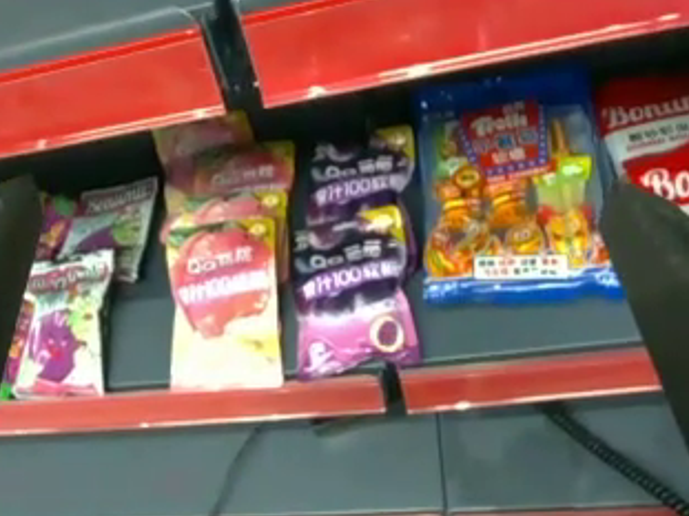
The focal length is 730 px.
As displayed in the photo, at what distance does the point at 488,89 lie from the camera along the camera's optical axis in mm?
720

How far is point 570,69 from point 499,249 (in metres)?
0.211

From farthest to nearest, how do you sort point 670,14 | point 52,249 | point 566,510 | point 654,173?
point 566,510 > point 52,249 > point 654,173 > point 670,14

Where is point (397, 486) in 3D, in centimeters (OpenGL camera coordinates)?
(6.7, -29.7, -97.2)

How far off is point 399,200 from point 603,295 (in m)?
0.198

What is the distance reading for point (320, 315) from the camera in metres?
0.669

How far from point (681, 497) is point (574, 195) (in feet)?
1.503

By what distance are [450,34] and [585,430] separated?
2.532ft

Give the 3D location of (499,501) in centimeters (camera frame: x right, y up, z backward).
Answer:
(19.1, -30.4, -94.4)

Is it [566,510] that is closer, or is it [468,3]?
[468,3]

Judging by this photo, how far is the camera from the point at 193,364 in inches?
27.03

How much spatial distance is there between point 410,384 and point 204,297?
0.208 m

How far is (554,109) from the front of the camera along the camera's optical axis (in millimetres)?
699

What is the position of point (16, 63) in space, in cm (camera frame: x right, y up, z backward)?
(-15.2, 9.0, -32.4)

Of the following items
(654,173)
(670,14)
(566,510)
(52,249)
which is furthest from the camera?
(566,510)

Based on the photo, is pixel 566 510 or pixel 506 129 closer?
pixel 506 129

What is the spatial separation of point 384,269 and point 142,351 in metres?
0.252

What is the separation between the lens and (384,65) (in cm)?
30.4

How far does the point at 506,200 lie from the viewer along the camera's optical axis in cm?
66.2

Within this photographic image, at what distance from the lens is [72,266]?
0.739 metres

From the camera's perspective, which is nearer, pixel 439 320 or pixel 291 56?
pixel 291 56

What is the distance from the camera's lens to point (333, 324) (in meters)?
0.661

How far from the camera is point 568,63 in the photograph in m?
0.728
